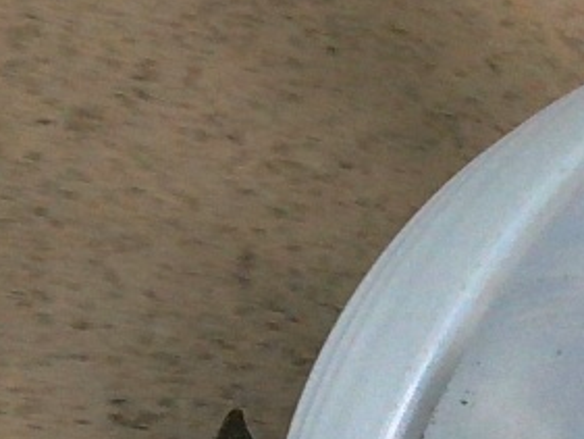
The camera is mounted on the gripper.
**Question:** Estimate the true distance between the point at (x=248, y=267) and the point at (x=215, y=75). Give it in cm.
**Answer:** ~4.1 cm.

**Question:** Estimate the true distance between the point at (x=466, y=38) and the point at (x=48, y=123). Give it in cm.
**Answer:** ~10.9 cm.

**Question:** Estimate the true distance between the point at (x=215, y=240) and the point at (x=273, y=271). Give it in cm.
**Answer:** ~1.4 cm.

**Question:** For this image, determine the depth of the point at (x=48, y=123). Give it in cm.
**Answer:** ~15.8 cm.

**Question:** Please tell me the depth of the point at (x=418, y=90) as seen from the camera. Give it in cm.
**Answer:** ~20.4 cm.

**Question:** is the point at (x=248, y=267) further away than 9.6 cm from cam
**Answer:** Yes.

